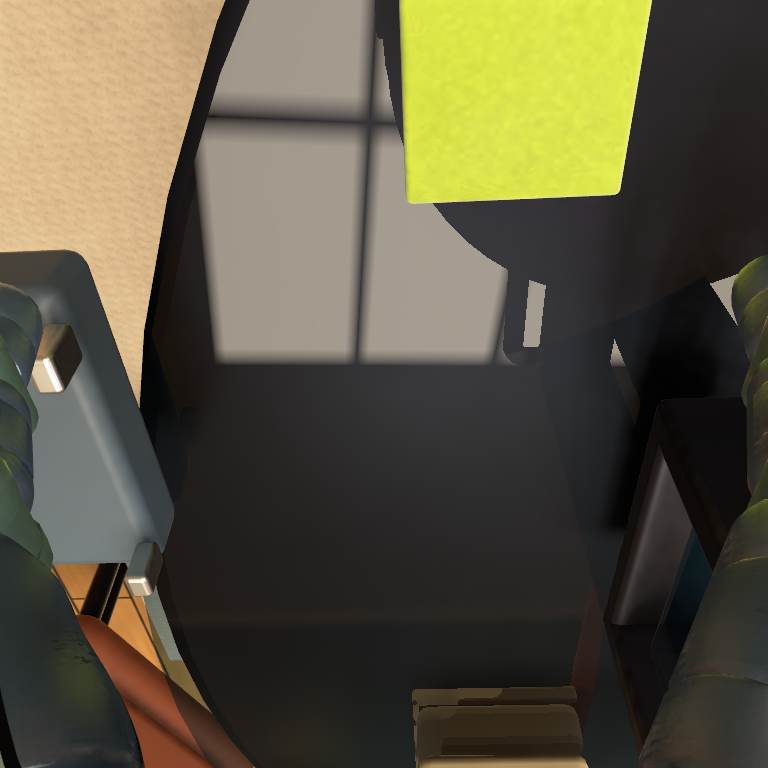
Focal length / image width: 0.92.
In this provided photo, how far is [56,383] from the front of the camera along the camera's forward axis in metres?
0.187

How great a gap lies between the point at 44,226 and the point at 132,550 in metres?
0.911

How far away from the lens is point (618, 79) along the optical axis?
0.156 metres

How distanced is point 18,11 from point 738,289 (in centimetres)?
99.7

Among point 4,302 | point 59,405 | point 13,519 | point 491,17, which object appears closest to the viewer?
point 13,519

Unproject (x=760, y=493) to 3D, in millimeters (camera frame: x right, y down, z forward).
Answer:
(32, 9, 61)

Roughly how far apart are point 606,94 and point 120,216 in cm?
97.3

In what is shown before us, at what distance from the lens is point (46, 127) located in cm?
93.6

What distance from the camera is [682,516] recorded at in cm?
26.6

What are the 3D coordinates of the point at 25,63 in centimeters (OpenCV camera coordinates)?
(-44.5, -39.7, 88.6)

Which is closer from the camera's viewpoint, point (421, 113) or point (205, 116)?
point (421, 113)

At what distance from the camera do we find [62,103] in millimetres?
916

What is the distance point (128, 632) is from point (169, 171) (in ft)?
3.964

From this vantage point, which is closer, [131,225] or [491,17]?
[491,17]

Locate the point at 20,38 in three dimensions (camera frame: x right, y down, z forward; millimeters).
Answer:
(-441, -420, 867)

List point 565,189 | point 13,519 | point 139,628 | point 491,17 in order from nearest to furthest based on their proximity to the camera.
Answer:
point 13,519 < point 491,17 < point 565,189 < point 139,628

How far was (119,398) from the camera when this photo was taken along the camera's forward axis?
0.230 m

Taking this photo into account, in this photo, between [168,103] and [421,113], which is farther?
[168,103]

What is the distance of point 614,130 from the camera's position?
163 millimetres

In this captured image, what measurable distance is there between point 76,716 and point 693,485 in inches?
8.11

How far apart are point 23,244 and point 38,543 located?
1.118 meters

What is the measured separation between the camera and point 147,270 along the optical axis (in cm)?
107.1

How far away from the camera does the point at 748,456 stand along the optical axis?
68mm
